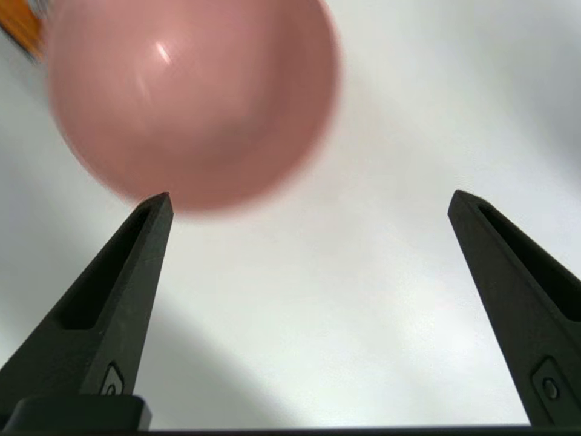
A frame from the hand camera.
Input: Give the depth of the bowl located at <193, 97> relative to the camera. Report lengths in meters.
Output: That's 0.258 m.
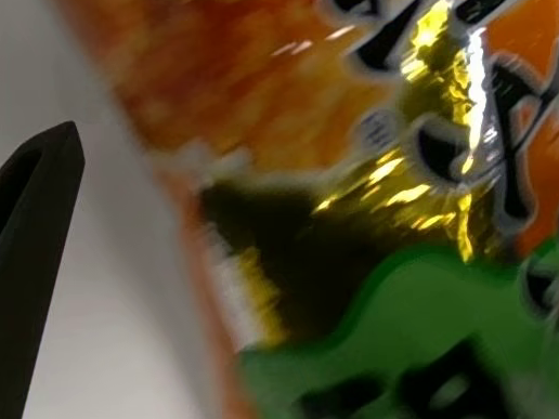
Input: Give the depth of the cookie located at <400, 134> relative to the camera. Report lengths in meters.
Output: That's 0.094 m.
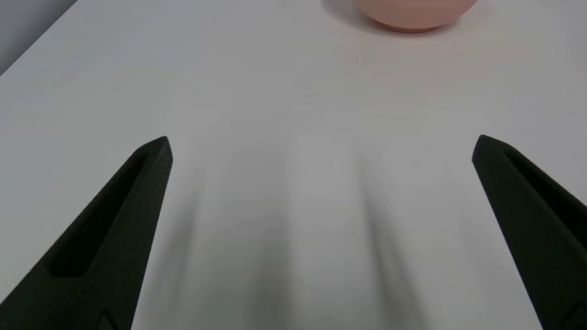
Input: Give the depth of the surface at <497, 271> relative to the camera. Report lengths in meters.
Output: That's 0.196 m.
